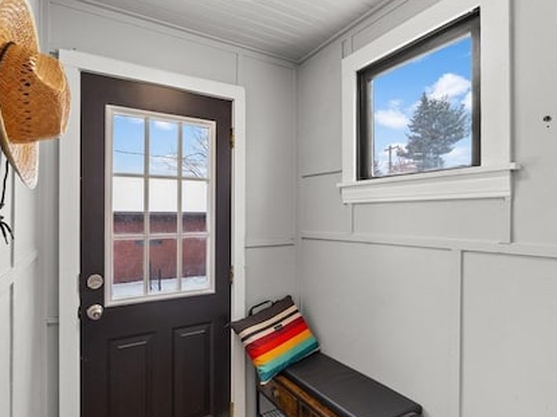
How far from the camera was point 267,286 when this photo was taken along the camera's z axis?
7.48 ft

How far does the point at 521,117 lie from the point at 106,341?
2094 mm

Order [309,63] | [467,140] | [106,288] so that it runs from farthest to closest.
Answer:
[309,63], [106,288], [467,140]

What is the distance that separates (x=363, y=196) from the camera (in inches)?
73.3

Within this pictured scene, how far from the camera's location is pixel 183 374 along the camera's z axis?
197 cm

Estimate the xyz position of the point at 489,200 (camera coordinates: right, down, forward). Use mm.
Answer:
(810, -31, 1326)

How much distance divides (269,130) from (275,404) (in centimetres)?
167

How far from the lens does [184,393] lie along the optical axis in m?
1.97

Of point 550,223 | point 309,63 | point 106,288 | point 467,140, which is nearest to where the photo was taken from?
point 550,223

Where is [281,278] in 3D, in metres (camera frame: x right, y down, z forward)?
(0.02, 0.47, 2.34)

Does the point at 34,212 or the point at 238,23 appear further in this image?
the point at 238,23

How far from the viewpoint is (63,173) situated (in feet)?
5.45

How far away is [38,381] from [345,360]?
1.54m

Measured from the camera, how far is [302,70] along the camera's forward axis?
237 centimetres

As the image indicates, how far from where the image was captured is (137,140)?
6.08ft

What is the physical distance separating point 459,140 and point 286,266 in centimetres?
134

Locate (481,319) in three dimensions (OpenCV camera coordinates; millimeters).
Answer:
(791, 435, 1351)

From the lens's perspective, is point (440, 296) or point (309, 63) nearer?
point (440, 296)

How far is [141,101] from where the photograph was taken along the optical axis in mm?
1856

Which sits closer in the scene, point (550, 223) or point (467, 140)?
point (550, 223)

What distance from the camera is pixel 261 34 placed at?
206 centimetres

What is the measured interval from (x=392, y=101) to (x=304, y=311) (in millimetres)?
1411

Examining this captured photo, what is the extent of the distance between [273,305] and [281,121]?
4.04ft
